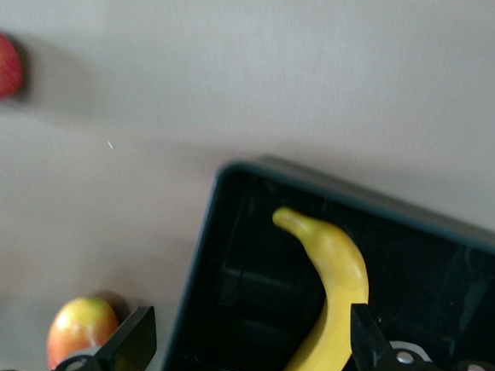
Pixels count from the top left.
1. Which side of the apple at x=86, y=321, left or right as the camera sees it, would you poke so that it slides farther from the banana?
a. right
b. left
a
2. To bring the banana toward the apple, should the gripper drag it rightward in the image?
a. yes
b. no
b
